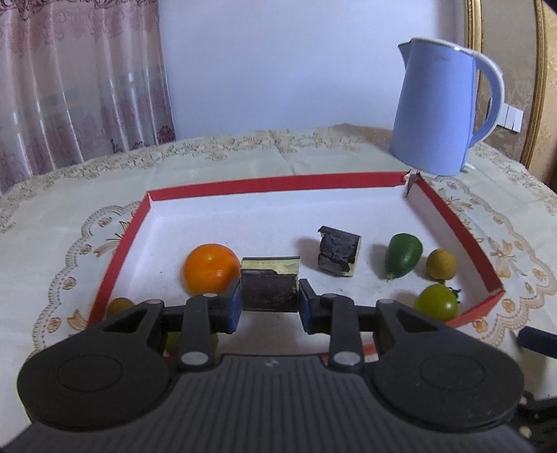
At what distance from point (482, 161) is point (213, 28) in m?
1.021

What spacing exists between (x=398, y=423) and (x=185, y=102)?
122.0 cm

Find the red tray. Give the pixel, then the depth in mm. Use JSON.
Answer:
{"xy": [279, 182], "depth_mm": 270}

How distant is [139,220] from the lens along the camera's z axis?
9.09 inches

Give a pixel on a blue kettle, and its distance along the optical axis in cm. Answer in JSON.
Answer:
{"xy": [442, 111], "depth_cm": 31.7}

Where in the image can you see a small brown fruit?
[118, 306]

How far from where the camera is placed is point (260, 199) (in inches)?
10.78

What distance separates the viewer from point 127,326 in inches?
3.06

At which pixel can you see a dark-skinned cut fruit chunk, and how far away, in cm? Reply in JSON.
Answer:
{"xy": [270, 288], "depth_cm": 13.5}

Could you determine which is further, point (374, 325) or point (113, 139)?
point (113, 139)

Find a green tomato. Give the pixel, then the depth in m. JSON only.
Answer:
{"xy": [437, 306], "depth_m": 0.143}

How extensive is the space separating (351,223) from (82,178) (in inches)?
17.57

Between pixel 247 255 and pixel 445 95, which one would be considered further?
pixel 445 95

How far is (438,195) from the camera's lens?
0.235 metres

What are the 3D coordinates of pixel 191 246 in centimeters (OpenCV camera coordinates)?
(-7.6, 2.4, 23.7)

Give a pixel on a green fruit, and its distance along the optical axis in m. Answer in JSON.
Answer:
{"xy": [404, 254], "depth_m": 0.190}

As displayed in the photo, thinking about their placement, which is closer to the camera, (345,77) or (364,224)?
(364,224)

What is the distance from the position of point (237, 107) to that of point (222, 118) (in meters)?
0.086

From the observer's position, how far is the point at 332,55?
2.621ft

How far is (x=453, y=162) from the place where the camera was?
35.5 cm

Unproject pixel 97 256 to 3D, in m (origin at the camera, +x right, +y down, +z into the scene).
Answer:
(-0.182, 0.037, 0.226)

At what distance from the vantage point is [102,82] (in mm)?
711

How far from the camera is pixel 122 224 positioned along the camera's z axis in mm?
269
